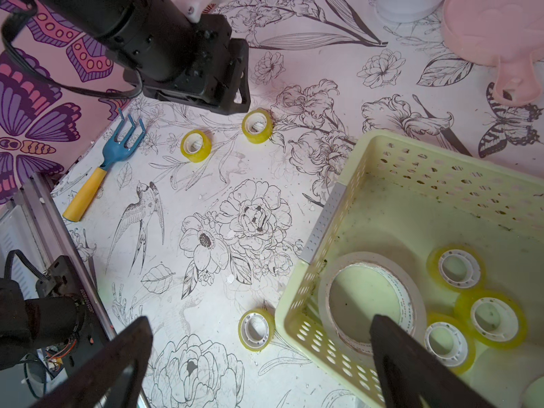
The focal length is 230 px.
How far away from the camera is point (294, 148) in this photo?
347 millimetres

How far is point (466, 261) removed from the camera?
0.828 feet

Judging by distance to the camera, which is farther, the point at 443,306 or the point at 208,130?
the point at 208,130

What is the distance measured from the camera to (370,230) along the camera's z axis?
29.0 cm

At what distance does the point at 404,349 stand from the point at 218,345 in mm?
279

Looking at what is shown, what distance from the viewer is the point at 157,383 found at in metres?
0.305

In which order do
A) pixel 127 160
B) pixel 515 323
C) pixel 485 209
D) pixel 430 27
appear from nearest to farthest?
pixel 515 323, pixel 485 209, pixel 430 27, pixel 127 160

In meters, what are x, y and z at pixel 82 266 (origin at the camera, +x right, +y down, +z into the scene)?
(-0.328, 0.100, 0.382)

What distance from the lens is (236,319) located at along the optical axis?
30.3cm

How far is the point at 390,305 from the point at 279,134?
10.10 inches

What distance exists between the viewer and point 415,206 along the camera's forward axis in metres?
0.286

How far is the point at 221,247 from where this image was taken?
1.092 feet

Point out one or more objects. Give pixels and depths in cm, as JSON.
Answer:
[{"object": "wide whitish tape roll", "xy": [370, 303], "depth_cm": 27.0}, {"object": "yellow handle", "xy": [85, 195], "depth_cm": 40.1}]

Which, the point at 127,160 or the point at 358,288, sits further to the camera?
the point at 127,160

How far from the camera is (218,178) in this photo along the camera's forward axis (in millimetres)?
364

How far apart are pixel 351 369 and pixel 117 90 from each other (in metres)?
0.624

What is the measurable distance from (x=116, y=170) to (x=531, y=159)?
60.5cm

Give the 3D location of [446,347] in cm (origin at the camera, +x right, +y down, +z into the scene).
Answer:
(17.4, 13.4, 24.2)
